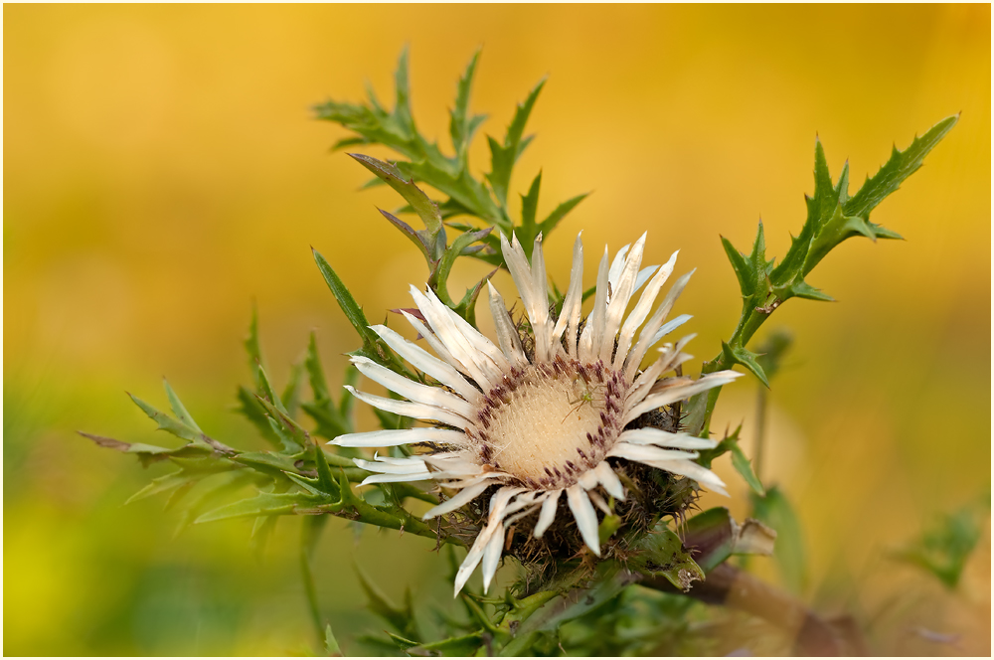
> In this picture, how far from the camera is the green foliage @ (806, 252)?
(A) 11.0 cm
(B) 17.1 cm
B
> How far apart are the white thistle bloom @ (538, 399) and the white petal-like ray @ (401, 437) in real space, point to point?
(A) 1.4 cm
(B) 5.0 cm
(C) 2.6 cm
C
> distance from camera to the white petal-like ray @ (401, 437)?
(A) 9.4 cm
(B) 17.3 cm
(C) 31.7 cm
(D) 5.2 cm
B
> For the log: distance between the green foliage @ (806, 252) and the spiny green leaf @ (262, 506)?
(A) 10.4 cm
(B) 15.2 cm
A
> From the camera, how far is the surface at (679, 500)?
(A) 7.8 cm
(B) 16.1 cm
B
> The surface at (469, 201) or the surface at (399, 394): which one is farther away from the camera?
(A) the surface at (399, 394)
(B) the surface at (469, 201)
B
